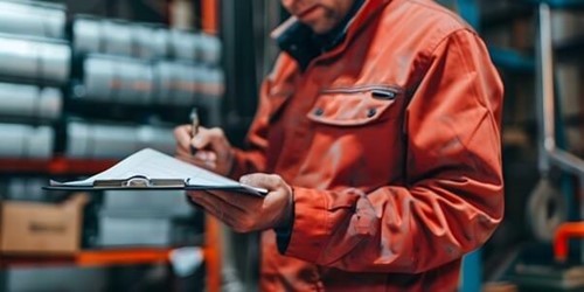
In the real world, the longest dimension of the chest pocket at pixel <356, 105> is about 0.14 meters.
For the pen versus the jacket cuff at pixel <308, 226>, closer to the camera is the jacket cuff.
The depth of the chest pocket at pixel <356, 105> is 1.40 meters.
